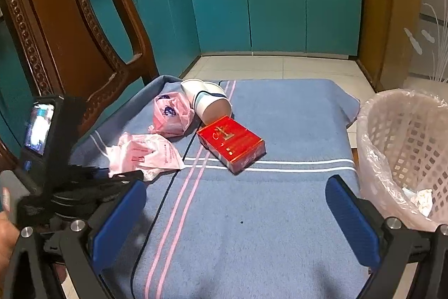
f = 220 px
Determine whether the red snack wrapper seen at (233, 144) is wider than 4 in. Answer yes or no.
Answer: no
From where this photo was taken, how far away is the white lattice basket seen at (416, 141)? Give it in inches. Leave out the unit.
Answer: 12.4
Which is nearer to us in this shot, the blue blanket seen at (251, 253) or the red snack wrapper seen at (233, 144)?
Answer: blue blanket
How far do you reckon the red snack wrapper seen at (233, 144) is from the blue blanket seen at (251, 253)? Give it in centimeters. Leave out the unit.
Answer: 14.4
